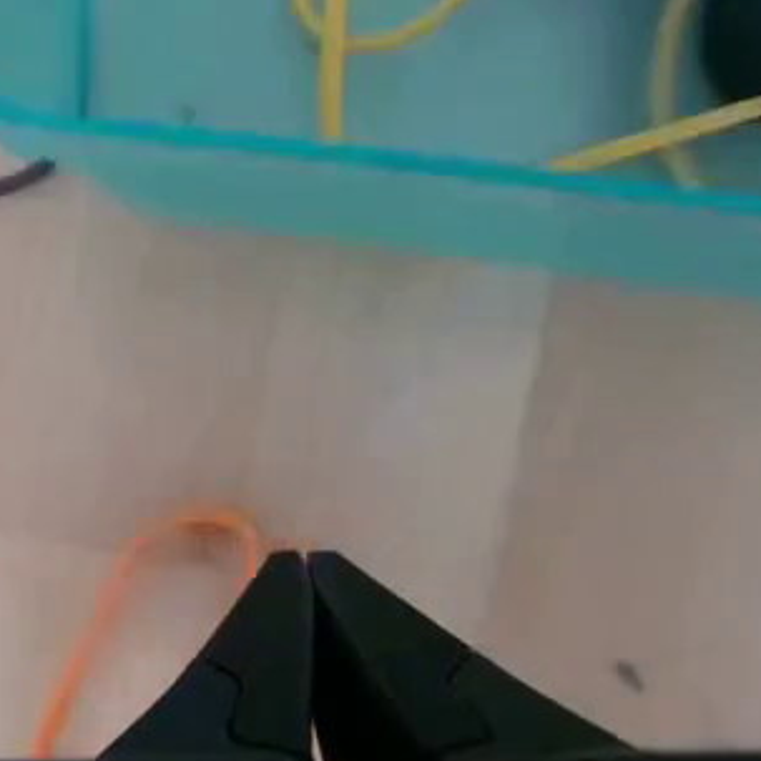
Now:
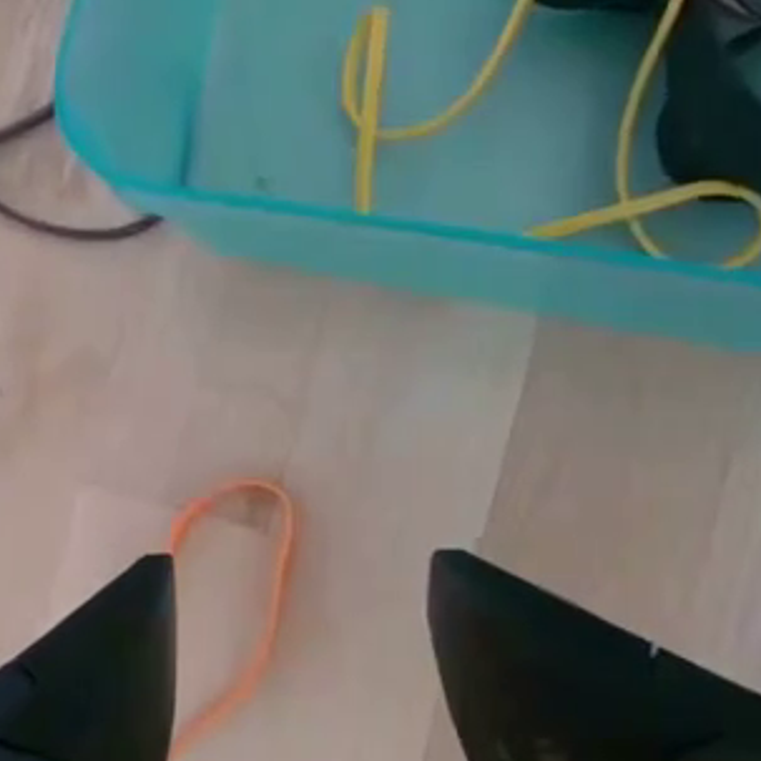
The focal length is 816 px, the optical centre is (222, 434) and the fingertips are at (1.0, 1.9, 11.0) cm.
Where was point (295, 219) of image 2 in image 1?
[238, 157]
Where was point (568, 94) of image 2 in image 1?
out of view
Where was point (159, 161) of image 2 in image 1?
[48, 86]
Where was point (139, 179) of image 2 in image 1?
[21, 111]
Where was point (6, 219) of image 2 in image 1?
out of view
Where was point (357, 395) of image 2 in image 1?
[327, 388]
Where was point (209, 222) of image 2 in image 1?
[122, 165]
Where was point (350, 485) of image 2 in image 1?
[327, 504]
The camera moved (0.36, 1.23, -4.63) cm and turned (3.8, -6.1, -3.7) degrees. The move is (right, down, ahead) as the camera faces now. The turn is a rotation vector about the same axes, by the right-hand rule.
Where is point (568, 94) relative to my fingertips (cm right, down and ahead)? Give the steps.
Match in image 1: out of view, so can't triangulate
Depth by eye ≈ 18.3 cm
Right of the camera = (x - centre x) · depth / focal length = (568 - 222) · 18.3 / 816 = 7.8 cm
Down from the camera = (y - centre y) · depth / focal length = (94 - 434) · 18.3 / 816 = -7.6 cm
From the fingertips = (right, down, depth) - fingertips = (7.8, -7.6, 18.3) - (1.0, 1.9, 11.0) = (6.8, -9.5, 7.3) cm
Between the fingers? no
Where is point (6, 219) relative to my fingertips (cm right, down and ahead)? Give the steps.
Match in image 1: out of view, so can't triangulate
Depth by eye ≈ 20.1 cm
Right of the camera = (x - centre x) · depth / focal length = (6 - 222) · 20.1 / 816 = -5.3 cm
Down from the camera = (y - centre y) · depth / focal length = (219 - 434) · 20.1 / 816 = -5.3 cm
From the fingertips = (right, down, depth) - fingertips = (-5.3, -5.3, 20.1) - (1.0, 1.9, 11.0) = (-6.3, -7.2, 9.1) cm
Between the fingers? no
